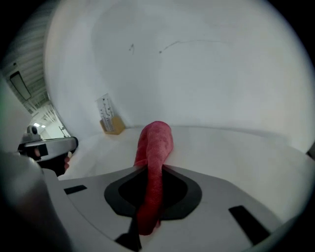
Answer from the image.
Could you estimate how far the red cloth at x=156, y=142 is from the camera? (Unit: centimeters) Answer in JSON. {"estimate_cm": 11.1}
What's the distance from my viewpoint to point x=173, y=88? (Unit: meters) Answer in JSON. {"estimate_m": 0.137}
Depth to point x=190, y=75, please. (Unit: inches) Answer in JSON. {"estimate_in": 4.4}
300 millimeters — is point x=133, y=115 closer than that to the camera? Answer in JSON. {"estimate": true}
